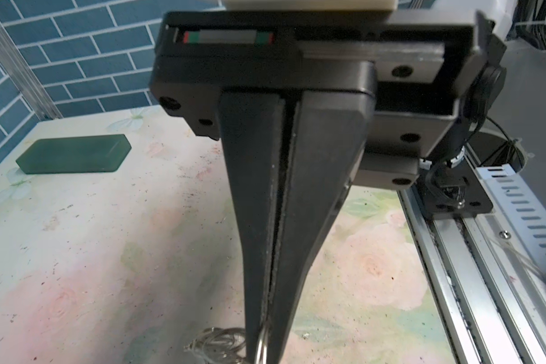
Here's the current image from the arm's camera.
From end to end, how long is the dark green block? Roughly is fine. It comes to about 21 cm.
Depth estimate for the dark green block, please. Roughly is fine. That's 51 cm.
